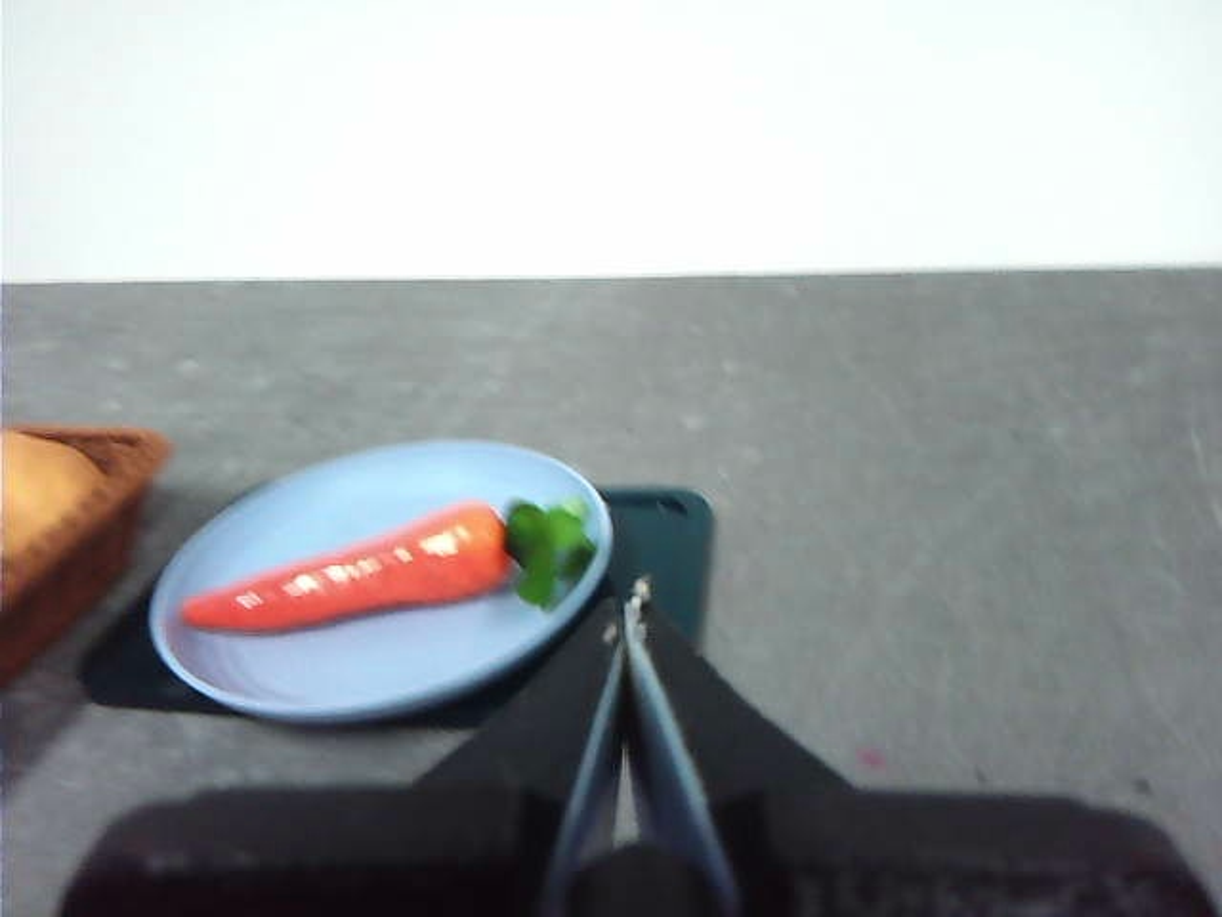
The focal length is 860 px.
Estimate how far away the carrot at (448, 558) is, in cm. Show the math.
Actual span ≈ 14.7 cm
Opposite edges: (251, 577), (590, 546)
Apparent span = √((590 - 251)² + (577 - 546)²) = 340 px
Distance = focal length × actual span / apparent span = 860 × 14.7 / 340 = 37.2 cm
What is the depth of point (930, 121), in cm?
66.3
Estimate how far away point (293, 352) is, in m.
0.68
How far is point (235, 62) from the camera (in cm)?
73.2
